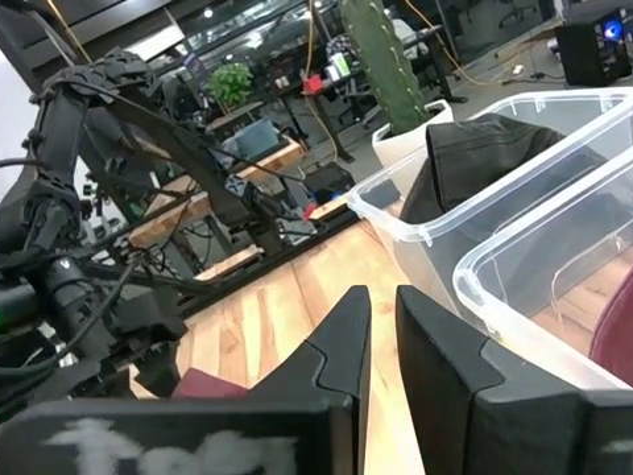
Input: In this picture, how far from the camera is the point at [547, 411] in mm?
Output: Somewhere near 43 millimeters.
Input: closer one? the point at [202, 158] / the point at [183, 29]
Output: The point at [202, 158], I think.
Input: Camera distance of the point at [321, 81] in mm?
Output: I'd estimate 4492 millimeters.
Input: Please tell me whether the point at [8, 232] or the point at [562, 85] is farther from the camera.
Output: That would be the point at [562, 85].
